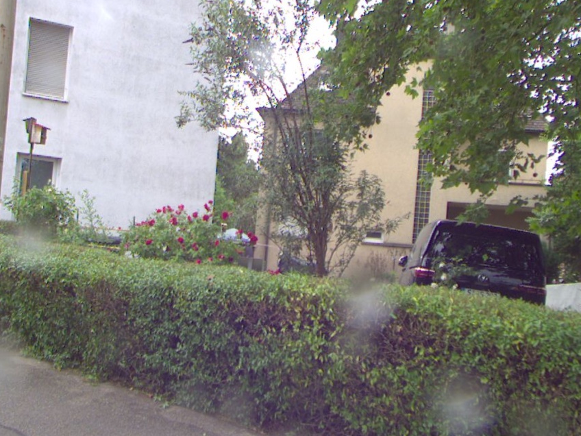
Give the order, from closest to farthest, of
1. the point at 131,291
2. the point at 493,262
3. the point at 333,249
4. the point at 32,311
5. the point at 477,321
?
the point at 477,321 < the point at 131,291 < the point at 32,311 < the point at 333,249 < the point at 493,262

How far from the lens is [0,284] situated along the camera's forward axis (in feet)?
20.4

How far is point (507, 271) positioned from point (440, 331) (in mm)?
5774

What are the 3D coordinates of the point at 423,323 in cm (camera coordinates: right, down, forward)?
(79, 61, 409)

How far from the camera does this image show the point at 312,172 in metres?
7.24

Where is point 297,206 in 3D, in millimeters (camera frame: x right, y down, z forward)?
(62, -107, 6835)

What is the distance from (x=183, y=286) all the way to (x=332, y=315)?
1.28m

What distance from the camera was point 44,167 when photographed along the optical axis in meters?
14.1

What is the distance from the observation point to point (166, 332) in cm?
511

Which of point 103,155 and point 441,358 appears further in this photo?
point 103,155

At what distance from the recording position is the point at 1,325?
251 inches

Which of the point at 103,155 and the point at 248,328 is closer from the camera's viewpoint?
the point at 248,328

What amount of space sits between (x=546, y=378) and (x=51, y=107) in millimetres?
12388

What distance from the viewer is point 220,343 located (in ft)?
15.9

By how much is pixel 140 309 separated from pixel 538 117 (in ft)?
17.8

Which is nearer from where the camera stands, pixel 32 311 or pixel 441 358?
pixel 441 358

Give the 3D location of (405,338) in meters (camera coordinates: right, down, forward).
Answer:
(0.71, 0.73, 4.28)

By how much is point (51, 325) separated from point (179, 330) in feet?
5.12

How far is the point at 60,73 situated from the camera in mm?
14177

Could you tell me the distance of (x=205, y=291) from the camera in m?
4.86

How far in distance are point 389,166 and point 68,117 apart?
15483 millimetres

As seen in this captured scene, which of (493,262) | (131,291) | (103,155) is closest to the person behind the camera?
(131,291)

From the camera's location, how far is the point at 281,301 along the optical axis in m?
4.67
